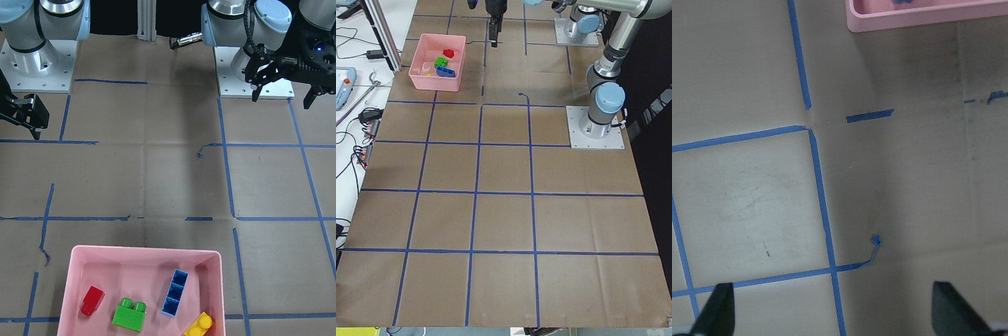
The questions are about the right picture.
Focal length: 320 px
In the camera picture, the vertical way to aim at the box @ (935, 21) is up.
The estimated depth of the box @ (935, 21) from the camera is 45 centimetres.
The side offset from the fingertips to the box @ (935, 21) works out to 16 centimetres to the right.
